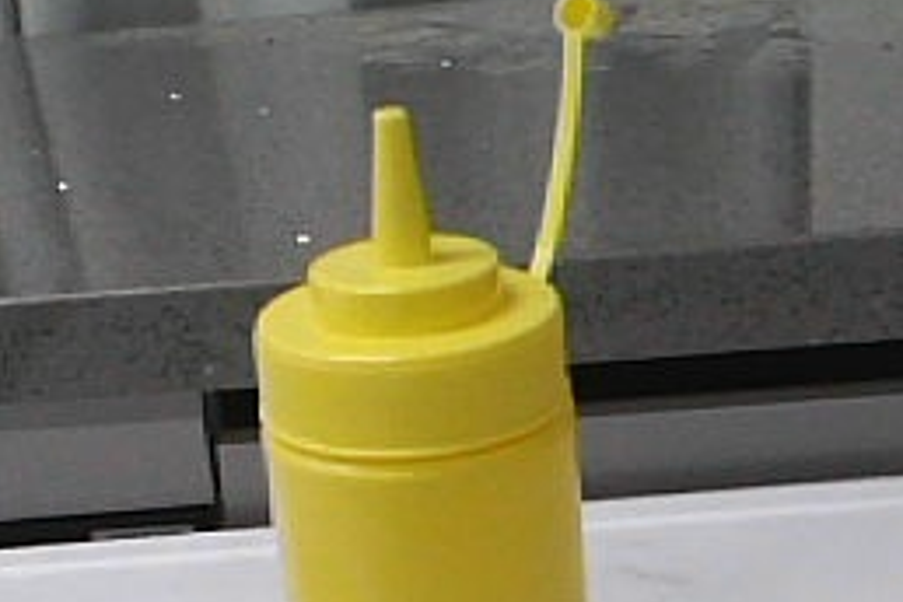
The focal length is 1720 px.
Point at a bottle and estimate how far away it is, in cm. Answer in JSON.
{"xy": [414, 358], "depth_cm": 31.1}
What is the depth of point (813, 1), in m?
1.041
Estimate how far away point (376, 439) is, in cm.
31.5
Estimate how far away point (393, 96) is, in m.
0.897
